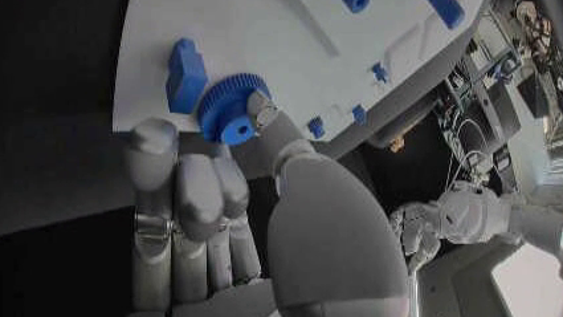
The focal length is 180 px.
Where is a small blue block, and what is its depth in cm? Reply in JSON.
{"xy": [186, 74], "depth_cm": 6.5}
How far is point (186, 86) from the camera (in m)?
0.069
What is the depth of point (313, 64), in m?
0.137
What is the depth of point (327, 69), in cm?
15.1
